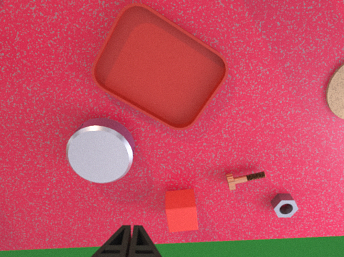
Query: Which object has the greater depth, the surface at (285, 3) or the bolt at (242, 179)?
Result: the bolt at (242, 179)
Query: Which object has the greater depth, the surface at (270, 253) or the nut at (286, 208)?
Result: the surface at (270, 253)
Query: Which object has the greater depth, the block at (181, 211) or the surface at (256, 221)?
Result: the surface at (256, 221)
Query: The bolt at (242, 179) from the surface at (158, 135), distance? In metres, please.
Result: around 0.134 meters
